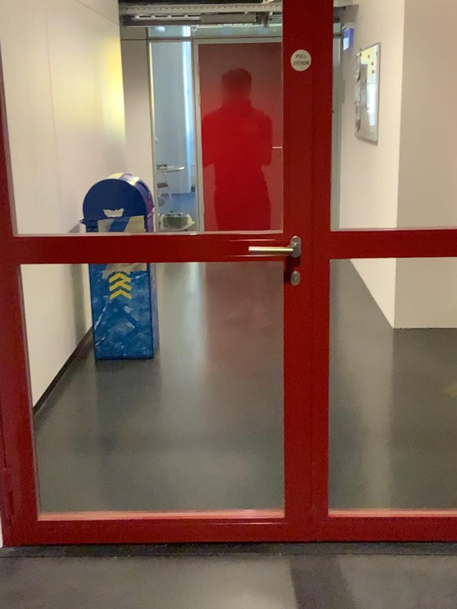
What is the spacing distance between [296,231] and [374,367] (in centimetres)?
210

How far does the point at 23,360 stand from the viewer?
276cm

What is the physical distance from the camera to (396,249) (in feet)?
8.26

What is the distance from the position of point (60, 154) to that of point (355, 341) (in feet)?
6.57

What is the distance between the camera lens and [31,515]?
272 cm

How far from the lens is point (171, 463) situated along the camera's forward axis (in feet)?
11.1

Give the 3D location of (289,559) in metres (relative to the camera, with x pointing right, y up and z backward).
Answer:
(0.20, -0.86, -2.64)

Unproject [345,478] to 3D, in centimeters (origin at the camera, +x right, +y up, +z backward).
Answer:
(48, -71, -321)

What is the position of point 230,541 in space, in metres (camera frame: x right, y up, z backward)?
(0.01, -0.81, -2.71)

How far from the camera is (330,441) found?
11.8ft

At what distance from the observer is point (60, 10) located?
14.1 feet

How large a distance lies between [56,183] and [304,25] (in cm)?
229

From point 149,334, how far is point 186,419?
1032 mm

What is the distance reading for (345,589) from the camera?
2475 mm

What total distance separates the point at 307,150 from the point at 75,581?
156cm

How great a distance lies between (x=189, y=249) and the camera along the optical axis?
8.18 feet

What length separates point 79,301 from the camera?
189 inches
